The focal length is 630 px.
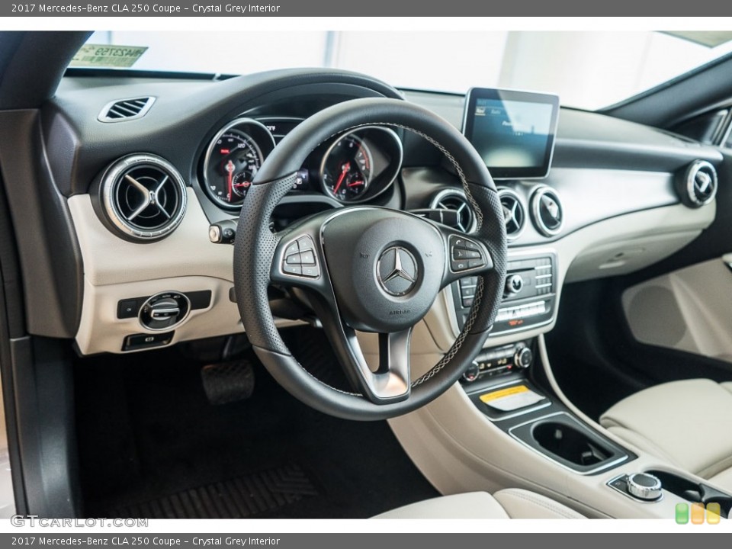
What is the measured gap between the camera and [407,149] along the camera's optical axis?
1443mm

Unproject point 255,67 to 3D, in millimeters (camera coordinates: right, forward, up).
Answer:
(-241, 1369, 452)

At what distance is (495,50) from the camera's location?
379cm

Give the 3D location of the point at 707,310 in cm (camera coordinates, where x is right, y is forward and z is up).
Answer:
(113, 206, -12)

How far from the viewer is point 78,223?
42.6 inches

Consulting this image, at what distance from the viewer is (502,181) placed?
160cm

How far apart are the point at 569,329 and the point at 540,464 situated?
0.99 metres

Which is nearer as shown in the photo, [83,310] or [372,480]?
[83,310]

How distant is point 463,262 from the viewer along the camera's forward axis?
1.09 meters

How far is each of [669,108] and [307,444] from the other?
66.4 inches

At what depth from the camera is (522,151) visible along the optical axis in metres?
1.58

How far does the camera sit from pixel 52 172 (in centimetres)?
111

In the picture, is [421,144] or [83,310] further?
[421,144]

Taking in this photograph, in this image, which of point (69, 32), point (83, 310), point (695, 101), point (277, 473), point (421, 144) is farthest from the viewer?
point (695, 101)

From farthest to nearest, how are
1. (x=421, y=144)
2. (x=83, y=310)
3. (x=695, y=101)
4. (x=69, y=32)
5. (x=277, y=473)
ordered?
(x=695, y=101)
(x=277, y=473)
(x=421, y=144)
(x=83, y=310)
(x=69, y=32)

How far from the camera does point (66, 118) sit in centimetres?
109

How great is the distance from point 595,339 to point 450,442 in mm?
969

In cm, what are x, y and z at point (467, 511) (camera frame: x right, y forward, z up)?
(18, 111, -42)

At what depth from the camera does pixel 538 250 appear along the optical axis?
5.33ft

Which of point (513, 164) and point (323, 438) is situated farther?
point (323, 438)

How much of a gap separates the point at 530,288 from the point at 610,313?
0.86 meters

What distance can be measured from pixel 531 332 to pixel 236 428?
898mm

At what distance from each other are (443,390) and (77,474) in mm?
897
